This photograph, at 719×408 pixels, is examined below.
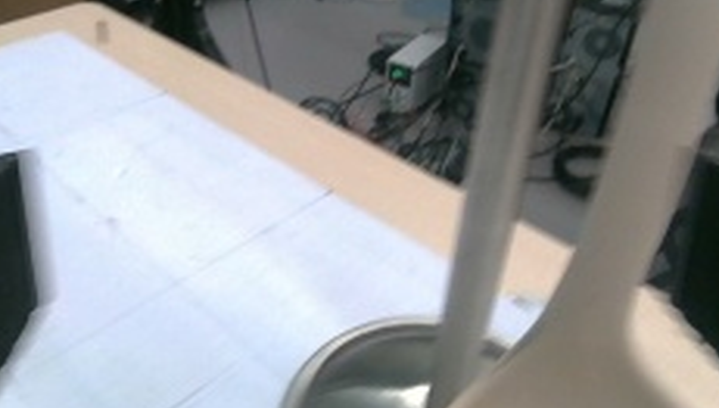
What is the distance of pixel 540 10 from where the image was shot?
7.39 inches

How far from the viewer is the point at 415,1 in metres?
2.57

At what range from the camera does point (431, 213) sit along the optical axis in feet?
1.50

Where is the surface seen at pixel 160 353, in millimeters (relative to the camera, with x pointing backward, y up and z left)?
(-347, -77, 104)

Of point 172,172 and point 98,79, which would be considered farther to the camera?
point 98,79

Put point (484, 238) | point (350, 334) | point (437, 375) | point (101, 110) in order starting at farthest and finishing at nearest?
point (101, 110)
point (350, 334)
point (437, 375)
point (484, 238)

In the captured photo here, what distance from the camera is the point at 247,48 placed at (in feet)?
7.14

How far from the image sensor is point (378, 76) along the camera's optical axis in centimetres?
204.9

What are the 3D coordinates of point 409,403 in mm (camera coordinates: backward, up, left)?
(-328, -92, -22)

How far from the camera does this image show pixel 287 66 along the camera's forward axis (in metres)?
2.08

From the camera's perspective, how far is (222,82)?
1.970 ft

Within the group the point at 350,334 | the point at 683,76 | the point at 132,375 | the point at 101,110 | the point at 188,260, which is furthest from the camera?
the point at 101,110

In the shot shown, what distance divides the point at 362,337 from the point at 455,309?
114 mm

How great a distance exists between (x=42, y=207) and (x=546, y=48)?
14.14 inches

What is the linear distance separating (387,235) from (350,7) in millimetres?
2191

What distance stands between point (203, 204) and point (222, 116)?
0.12 m

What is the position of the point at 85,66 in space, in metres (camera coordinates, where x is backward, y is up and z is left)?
(-0.599, 0.127, 0.256)

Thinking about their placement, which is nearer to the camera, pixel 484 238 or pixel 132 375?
pixel 484 238

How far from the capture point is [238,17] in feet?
7.81

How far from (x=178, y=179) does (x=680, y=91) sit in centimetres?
39.7

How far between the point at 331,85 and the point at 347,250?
1621 mm

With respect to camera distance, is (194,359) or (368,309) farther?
(368,309)

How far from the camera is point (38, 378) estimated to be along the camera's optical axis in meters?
0.33
